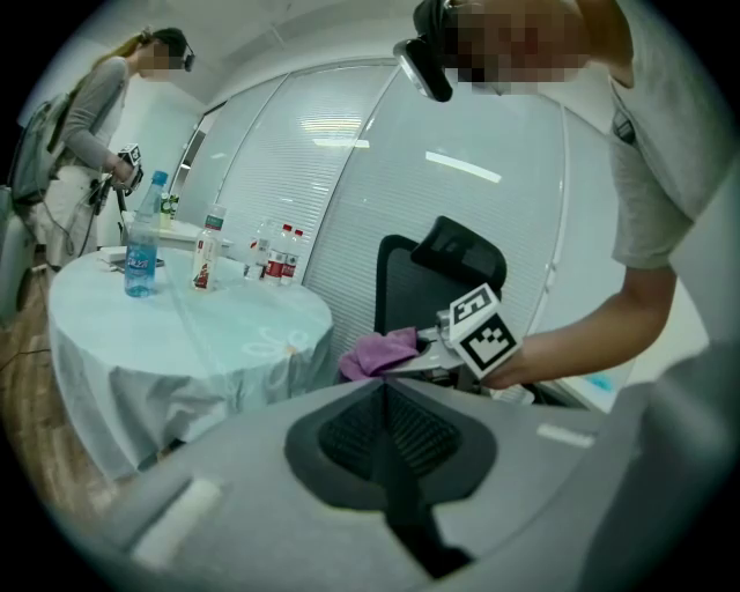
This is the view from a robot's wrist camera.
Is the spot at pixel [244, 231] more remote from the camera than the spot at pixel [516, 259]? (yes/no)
Yes
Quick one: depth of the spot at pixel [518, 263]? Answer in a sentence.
The distance between the camera and the spot at pixel [518, 263] comes out to 649 mm.
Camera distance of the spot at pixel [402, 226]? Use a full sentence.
Looking through the camera, the spot at pixel [402, 226] is about 751 mm away.
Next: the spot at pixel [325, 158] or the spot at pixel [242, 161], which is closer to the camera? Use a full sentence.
Of the spot at pixel [325, 158] and the spot at pixel [242, 161], the lower depth value goes to the spot at pixel [325, 158].
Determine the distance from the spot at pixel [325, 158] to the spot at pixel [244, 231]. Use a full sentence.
Between the spot at pixel [325, 158] and the spot at pixel [244, 231], the distance is 697 mm.
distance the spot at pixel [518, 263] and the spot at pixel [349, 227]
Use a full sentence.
Taking depth into account, the spot at pixel [518, 263] and the spot at pixel [349, 227] are 806 mm apart.
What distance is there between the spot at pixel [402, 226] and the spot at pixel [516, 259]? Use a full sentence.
The spot at pixel [516, 259] lies at a distance from the spot at pixel [402, 226] of about 542 mm.
